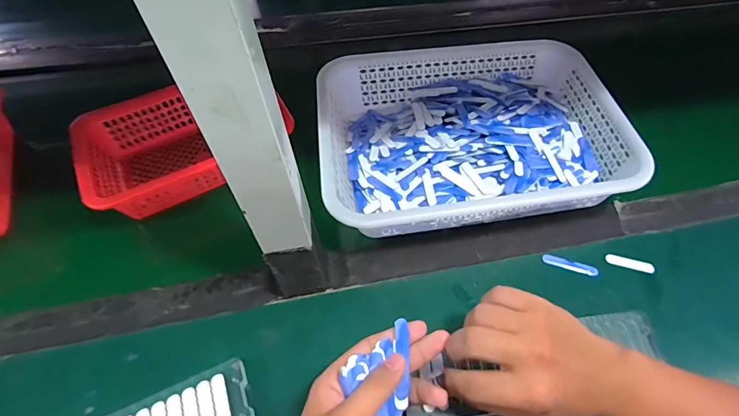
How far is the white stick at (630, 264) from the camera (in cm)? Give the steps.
Opposite edges: (604, 257), (655, 270)
True size ≈ 5.8 cm
Size in the image = √((655 - 604)² + (270 - 257)²) = 53 px
Focal length ≈ 420 px
Depth = focal length × true size / size in the image = 420 × 5.8 / 53 = 46.0 cm
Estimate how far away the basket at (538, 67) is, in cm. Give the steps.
Opposite edges: (320, 189), (648, 148)
True size ≈ 41.9 cm
Size in the image = √((648 - 320)² + (189 - 148)²) = 331 px
Depth = focal length × true size / size in the image = 420 × 41.9 / 331 = 53.2 cm
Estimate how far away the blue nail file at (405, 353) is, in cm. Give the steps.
Opposite edges: (401, 318), (403, 412)
True size ≈ 7.2 cm
Size in the image = √((403 - 401)² + (412 - 318)²) = 94 px
Depth = focal length × true size / size in the image = 420 × 7.2 / 94 = 32.2 cm
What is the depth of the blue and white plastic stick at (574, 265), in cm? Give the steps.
Opposite edges: (541, 257), (599, 273)
True size ≈ 6.6 cm
Size in the image = √((599 - 541)² + (273 - 257)²) = 60 px
Depth = focal length × true size / size in the image = 420 × 6.6 / 60 = 46.2 cm
